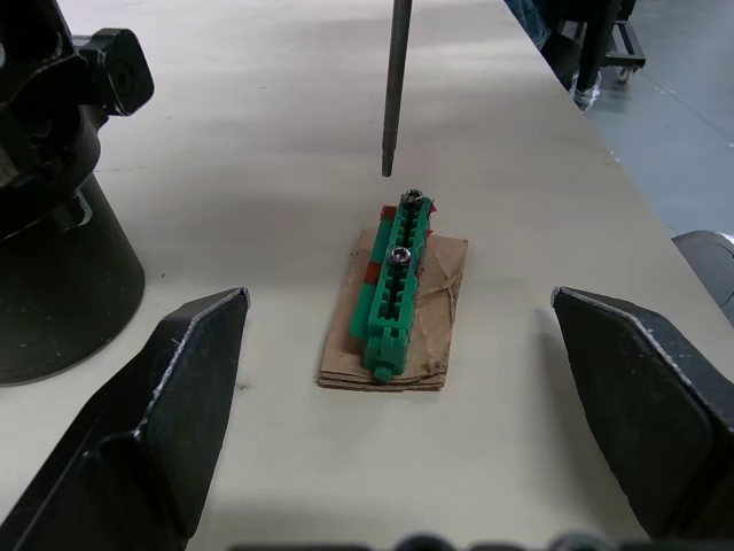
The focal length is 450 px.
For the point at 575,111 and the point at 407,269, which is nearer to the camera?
the point at 407,269

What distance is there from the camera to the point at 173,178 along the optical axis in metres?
0.151

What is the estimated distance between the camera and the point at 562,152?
0.156 metres

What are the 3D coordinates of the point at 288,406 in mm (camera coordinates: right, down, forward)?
(-16, 28, 93)

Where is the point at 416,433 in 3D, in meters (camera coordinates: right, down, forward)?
(0.010, 0.031, 0.088)

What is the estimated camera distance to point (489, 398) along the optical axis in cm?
9.2

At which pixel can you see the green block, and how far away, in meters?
(396, 282), 0.099 meters

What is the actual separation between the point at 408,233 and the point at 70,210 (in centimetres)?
7.1

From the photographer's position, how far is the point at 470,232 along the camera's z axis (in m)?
0.129

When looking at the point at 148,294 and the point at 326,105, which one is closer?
the point at 148,294

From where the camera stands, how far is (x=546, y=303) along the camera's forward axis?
10.9 cm

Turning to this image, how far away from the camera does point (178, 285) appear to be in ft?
0.387

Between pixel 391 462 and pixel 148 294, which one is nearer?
pixel 391 462

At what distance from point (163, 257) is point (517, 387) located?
0.319 ft

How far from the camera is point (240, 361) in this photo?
0.101m

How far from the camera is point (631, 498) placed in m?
0.073

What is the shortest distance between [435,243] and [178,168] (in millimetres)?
94

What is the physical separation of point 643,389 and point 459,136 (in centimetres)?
11.8
